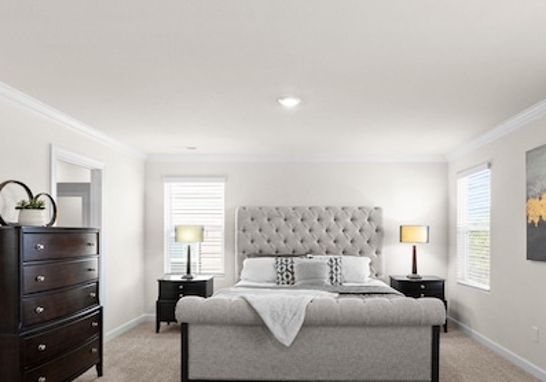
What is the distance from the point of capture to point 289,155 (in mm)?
6594

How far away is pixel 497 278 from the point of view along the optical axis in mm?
4807

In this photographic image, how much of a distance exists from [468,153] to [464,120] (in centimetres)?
137

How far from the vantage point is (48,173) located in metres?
4.47

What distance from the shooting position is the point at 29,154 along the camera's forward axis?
13.8 ft

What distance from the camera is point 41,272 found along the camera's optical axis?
3.33m

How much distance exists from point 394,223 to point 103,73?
4441mm

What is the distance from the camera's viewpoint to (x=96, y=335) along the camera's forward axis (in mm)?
4102

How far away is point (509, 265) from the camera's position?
4505 mm

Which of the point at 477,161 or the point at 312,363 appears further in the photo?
the point at 477,161

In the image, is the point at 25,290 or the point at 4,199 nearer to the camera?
the point at 25,290

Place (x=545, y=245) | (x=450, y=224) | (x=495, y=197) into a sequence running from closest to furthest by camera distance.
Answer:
1. (x=545, y=245)
2. (x=495, y=197)
3. (x=450, y=224)

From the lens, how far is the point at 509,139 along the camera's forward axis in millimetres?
4624

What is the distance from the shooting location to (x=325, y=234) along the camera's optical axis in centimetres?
636

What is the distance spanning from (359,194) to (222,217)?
198 cm

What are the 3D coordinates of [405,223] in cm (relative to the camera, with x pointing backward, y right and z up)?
(-653, 189, -47)

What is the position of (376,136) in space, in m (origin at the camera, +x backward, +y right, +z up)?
(-5.35, 1.19, 0.61)

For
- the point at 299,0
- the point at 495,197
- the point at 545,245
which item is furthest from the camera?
the point at 495,197

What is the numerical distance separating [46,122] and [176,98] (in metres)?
1.36

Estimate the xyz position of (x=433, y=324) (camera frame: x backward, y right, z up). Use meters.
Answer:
(-3.47, 1.25, -1.04)

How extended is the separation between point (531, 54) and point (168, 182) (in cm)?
505

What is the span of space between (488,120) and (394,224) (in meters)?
2.35

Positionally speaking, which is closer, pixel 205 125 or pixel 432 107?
pixel 432 107
